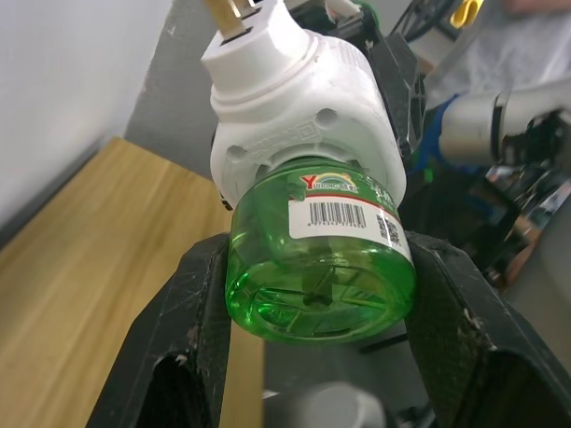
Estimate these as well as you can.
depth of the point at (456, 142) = 0.327 metres
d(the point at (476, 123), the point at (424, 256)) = 0.274 metres
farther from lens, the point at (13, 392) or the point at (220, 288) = the point at (13, 392)
